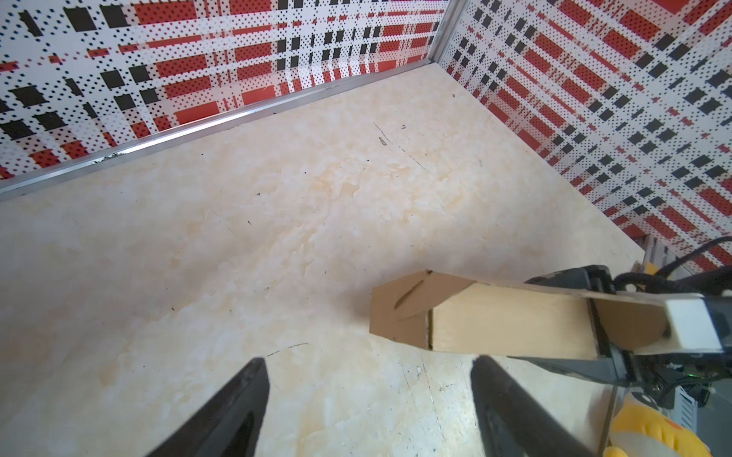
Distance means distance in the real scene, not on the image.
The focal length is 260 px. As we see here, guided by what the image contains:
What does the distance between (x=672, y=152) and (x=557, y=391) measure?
0.561 m

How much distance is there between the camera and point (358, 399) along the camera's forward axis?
0.302 metres

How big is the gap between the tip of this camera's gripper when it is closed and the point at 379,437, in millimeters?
262

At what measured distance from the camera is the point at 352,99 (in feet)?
1.840

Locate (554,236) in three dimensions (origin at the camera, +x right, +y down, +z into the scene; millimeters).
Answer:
(383, 21, 539)

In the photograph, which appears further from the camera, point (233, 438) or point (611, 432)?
point (611, 432)

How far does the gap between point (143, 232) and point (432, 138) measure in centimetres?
52.9

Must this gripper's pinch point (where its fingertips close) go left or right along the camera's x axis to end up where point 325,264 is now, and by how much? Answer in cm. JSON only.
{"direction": "left", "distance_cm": 6.5}

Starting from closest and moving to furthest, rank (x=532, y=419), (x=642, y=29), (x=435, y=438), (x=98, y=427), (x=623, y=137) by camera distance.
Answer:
(x=532, y=419)
(x=98, y=427)
(x=435, y=438)
(x=642, y=29)
(x=623, y=137)

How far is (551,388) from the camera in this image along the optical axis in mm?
377

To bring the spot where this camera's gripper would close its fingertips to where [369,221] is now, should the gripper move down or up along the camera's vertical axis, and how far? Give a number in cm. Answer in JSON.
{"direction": "up", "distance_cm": 5.8}

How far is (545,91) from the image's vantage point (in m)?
0.658

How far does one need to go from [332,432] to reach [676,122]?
829 mm

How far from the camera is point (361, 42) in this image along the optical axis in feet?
1.948

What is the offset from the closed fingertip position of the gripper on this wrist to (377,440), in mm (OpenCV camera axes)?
(8, 174, 194)

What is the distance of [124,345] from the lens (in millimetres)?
266

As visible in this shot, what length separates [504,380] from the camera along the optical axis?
80 mm

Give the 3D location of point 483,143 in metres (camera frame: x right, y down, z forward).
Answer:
(0.273, -0.187, 0.627)

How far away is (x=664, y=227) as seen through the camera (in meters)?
0.622

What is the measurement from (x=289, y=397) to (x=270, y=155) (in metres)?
0.332

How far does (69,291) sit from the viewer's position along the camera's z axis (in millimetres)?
273

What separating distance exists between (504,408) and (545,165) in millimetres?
736

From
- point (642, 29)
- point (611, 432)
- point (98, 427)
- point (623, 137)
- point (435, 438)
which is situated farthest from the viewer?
point (623, 137)

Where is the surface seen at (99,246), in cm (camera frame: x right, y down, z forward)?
(-31.7, 2.3, 30.0)

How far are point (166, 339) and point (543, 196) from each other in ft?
2.348

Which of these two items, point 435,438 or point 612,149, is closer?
point 435,438

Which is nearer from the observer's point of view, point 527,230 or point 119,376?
point 119,376
